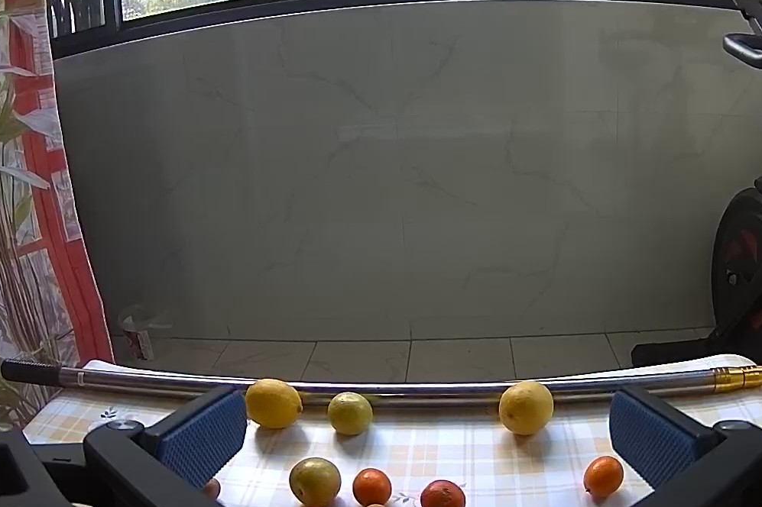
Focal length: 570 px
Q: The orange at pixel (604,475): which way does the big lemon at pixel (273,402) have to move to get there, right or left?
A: Right.
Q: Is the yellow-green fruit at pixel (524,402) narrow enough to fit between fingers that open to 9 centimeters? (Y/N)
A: Y.
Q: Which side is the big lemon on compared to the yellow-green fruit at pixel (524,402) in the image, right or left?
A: Left.
